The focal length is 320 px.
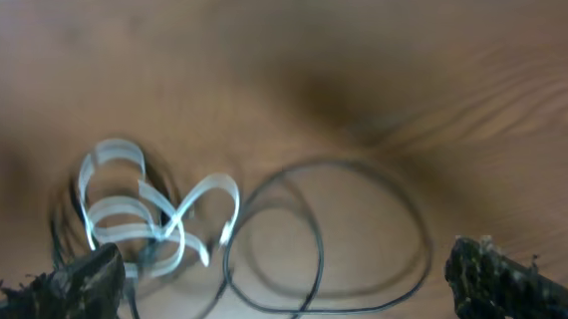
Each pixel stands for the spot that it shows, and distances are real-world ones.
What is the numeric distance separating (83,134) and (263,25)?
279mm

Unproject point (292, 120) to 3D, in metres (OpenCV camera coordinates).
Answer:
(0.011, -0.050, 0.412)

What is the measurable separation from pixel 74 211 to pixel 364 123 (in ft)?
1.222

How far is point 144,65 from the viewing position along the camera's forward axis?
433 millimetres

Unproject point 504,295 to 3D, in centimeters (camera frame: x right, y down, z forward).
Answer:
(4.9, 3.0, 7.2)

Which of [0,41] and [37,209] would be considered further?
[0,41]

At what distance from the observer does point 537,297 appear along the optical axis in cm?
6.6

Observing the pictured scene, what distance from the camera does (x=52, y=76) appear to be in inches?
16.92

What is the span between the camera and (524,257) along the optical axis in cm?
36.9

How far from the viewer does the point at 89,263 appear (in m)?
0.079

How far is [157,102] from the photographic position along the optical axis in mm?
420

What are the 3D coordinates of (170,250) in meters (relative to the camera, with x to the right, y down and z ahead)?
(-0.131, 0.106, 0.373)

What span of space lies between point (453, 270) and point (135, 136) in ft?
1.313

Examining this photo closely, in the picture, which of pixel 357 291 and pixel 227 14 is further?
pixel 227 14

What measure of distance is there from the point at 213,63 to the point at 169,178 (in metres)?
0.165

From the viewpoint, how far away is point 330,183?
0.392m

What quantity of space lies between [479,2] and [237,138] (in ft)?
1.281

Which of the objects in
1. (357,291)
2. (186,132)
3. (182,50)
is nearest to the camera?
(357,291)

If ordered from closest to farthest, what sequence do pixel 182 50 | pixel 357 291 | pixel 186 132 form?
pixel 357 291
pixel 186 132
pixel 182 50

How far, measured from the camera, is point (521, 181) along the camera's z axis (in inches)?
15.41

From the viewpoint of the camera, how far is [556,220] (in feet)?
1.245

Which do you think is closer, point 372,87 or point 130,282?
point 130,282

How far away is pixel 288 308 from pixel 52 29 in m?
0.491
